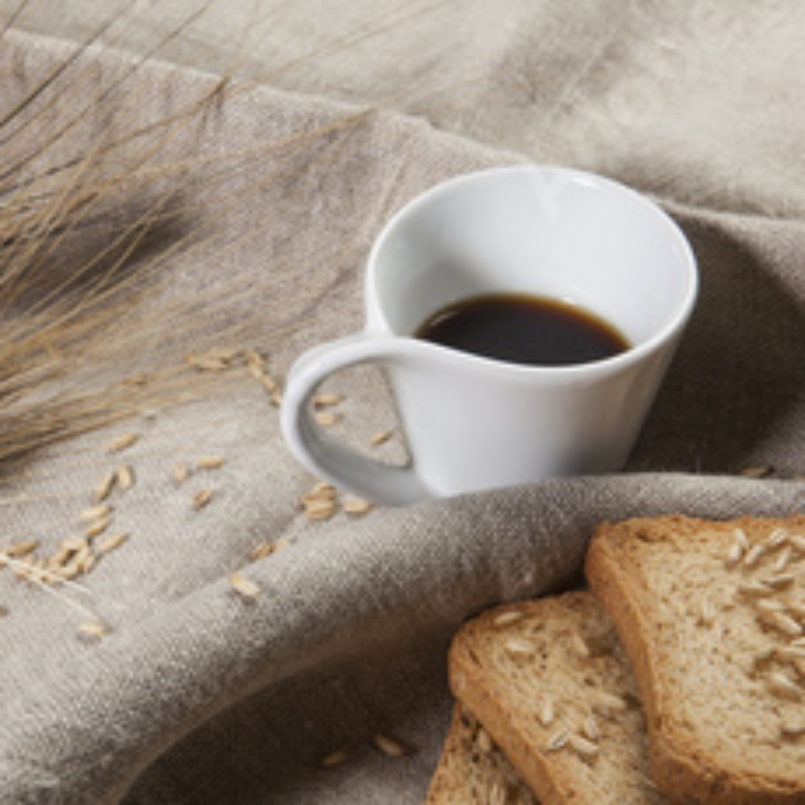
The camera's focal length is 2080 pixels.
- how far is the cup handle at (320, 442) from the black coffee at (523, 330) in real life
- 55 mm
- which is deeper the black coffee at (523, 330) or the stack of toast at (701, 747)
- the black coffee
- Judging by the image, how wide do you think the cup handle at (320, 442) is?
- 34 mm
